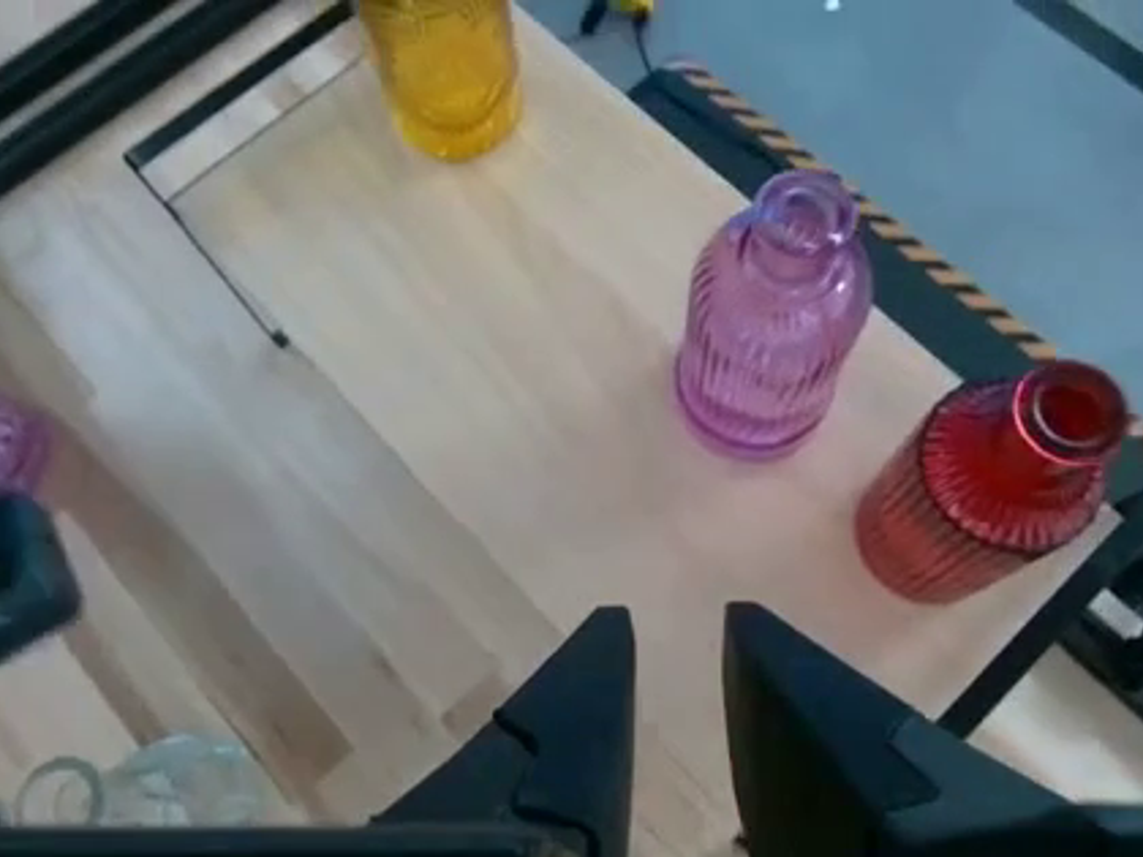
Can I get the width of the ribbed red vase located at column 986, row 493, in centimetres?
5.5cm
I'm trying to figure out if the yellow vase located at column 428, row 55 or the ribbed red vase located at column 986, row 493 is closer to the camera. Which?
the ribbed red vase
